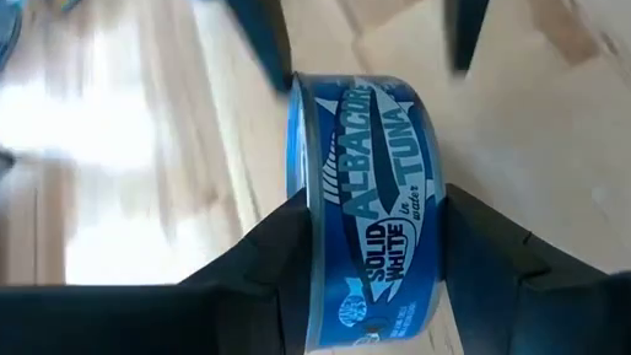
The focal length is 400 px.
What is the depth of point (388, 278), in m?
0.090
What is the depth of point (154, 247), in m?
0.229
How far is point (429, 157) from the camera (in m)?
0.097
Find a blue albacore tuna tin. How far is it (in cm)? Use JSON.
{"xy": [362, 144], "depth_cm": 9.4}
